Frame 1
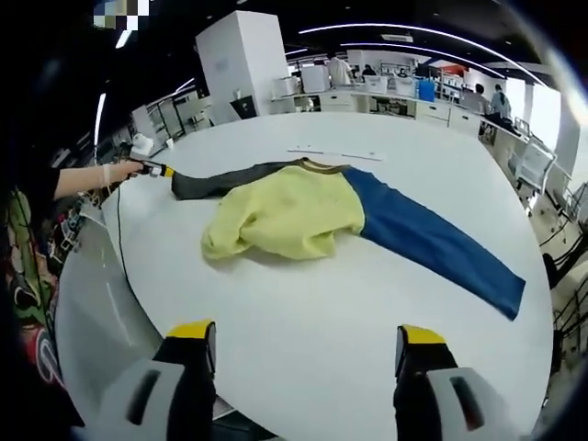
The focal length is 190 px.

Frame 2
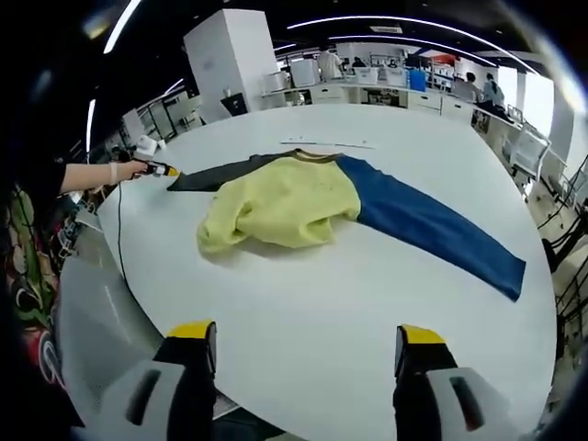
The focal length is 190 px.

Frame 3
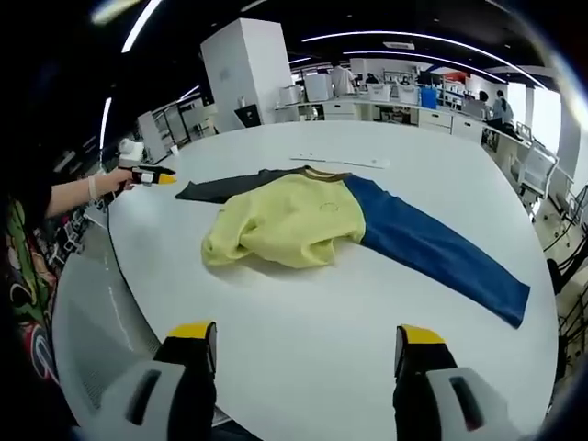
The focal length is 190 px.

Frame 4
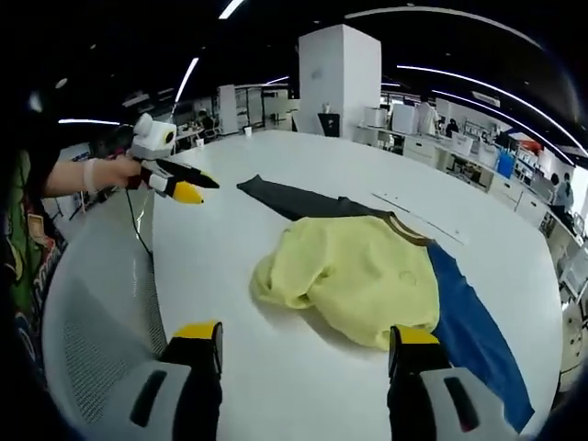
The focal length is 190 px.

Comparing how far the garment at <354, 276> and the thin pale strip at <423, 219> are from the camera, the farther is the thin pale strip.
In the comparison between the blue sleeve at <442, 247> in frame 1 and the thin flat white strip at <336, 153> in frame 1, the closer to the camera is the blue sleeve.
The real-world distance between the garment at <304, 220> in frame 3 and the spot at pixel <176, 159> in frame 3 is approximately 134.8 centimetres.
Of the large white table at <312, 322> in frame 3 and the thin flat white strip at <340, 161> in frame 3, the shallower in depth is the large white table.
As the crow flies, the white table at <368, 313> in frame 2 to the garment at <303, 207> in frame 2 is 16.1 centimetres.
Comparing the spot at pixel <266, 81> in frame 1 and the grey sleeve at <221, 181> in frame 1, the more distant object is the spot at pixel <266, 81> in frame 1.
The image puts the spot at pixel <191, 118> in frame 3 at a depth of 422.1 centimetres.
